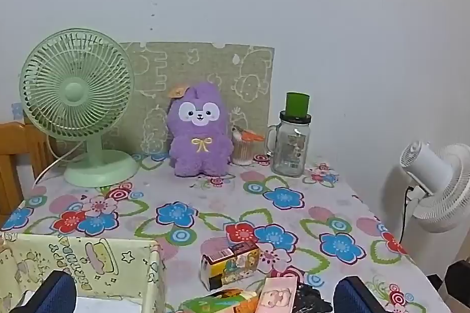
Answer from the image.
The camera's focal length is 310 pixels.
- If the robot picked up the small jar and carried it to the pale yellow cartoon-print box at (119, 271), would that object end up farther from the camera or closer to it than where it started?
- Closer.
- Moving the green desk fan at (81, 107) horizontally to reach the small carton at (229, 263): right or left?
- Right.
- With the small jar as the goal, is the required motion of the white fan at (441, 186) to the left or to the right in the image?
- Left.
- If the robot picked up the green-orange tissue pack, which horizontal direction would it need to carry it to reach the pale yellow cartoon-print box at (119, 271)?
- Left.
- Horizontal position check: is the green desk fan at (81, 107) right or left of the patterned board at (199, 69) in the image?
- Left.
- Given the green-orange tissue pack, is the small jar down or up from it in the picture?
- Up.
